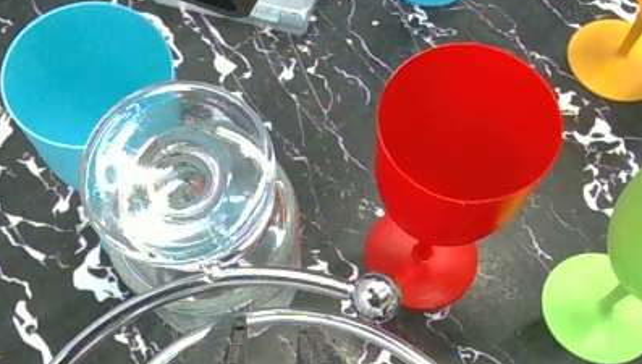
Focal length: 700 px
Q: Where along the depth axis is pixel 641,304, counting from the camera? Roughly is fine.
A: 45 centimeters
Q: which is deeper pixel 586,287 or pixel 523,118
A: Pixel 586,287
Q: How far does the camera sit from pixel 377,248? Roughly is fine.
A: 45 centimeters
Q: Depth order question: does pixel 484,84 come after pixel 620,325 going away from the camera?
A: Nope
